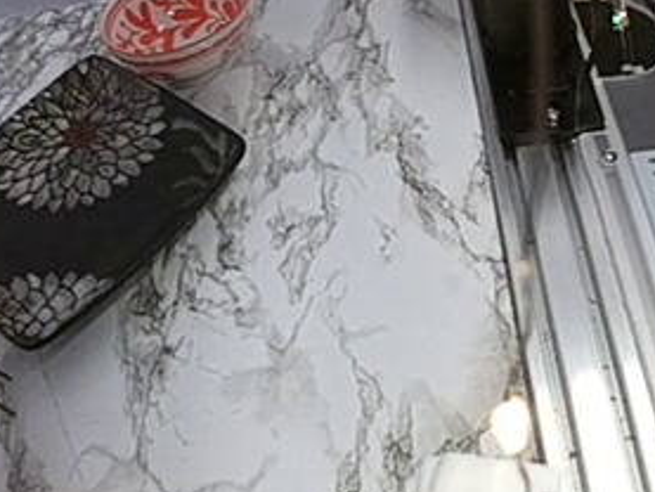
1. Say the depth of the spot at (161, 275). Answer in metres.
0.480
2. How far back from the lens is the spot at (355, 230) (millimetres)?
476
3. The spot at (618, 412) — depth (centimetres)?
37.7
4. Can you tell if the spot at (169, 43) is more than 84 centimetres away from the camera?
no
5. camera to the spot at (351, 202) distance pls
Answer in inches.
19.2
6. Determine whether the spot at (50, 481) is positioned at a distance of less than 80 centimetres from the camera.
yes
